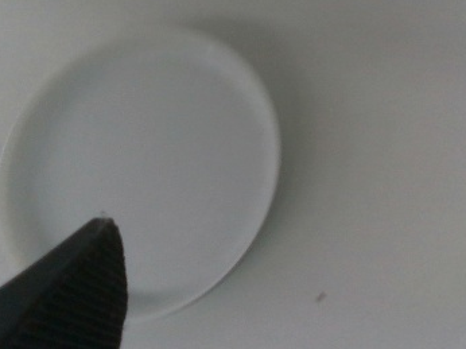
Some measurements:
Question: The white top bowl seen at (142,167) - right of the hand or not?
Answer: no

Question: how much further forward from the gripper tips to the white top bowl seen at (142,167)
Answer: 0.284 metres

